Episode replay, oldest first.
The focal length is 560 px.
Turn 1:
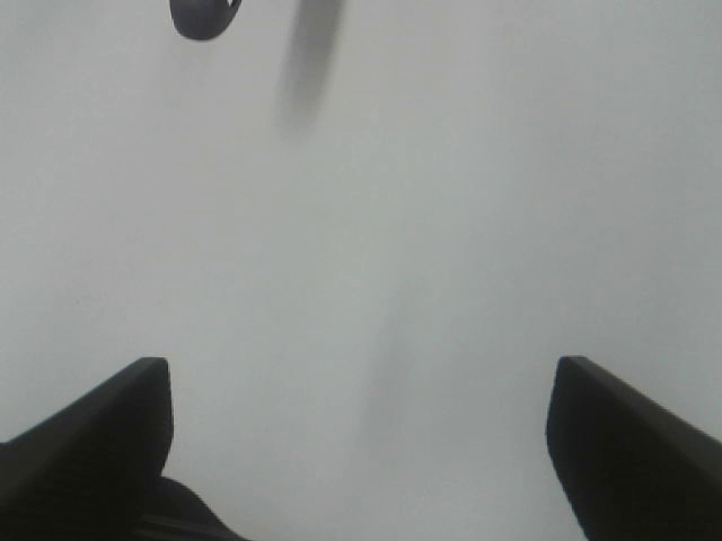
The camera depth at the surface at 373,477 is 33.9 centimetres.
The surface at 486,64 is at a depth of 40.9 centimetres.
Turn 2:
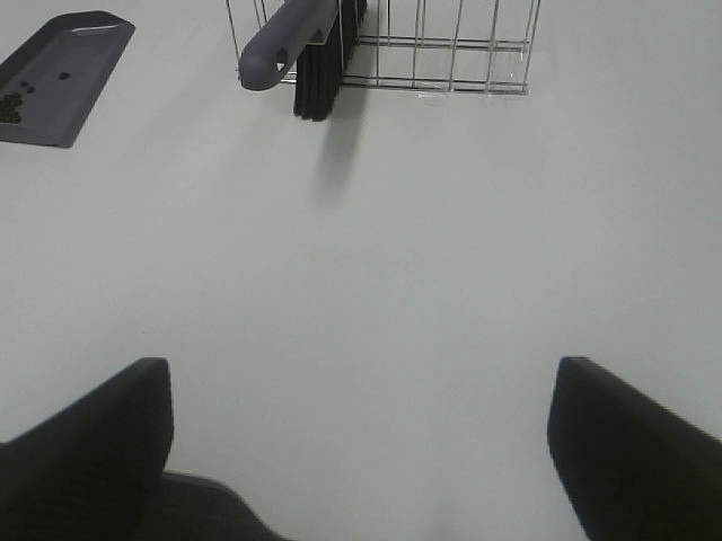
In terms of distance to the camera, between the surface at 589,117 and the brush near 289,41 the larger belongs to the surface at 589,117.
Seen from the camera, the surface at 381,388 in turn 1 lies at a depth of 35.1 centimetres.
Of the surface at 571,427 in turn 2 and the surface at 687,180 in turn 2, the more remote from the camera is the surface at 687,180 in turn 2.
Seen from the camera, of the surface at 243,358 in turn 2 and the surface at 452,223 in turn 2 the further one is the surface at 452,223 in turn 2.
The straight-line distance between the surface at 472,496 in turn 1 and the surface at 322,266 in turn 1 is 16.7 centimetres.
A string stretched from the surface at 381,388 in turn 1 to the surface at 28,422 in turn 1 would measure 20.9 centimetres.
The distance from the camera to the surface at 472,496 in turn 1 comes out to 34.0 centimetres.
